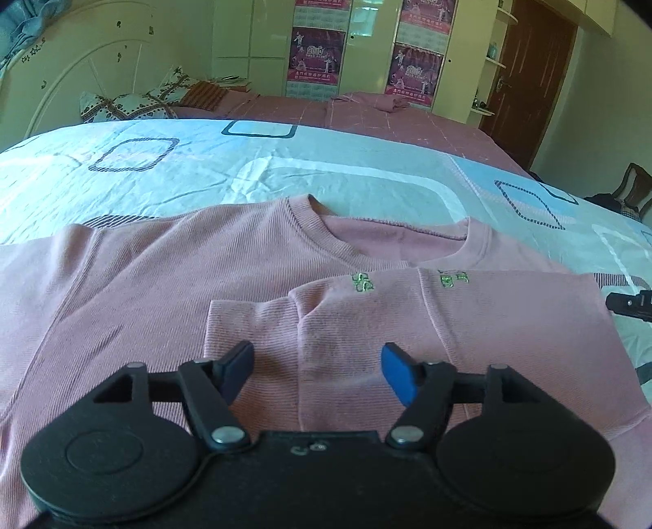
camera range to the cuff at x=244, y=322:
7 inches
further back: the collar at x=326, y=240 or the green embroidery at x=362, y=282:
the collar
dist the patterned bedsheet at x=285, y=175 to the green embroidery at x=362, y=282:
7 inches
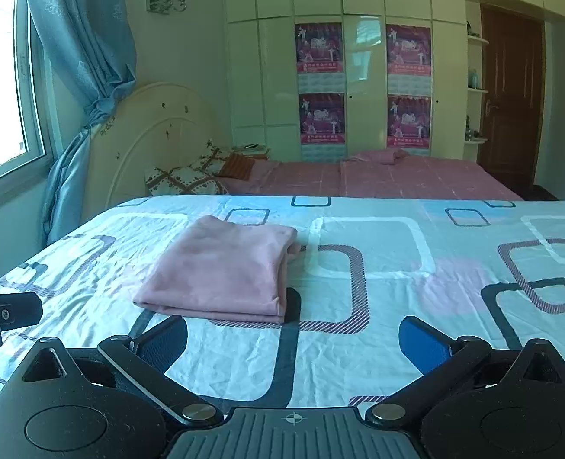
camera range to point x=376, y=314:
18 inches
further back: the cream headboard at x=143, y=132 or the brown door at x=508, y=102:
the brown door
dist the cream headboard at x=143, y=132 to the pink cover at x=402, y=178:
55 inches
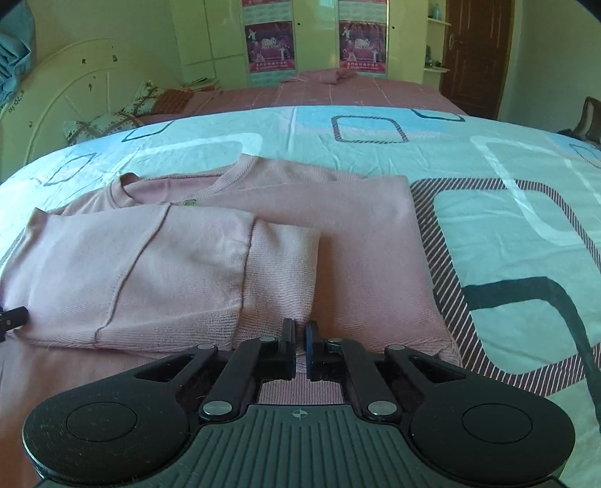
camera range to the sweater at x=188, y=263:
8 inches
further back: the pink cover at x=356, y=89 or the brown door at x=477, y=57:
the brown door
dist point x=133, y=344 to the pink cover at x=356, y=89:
63 inches
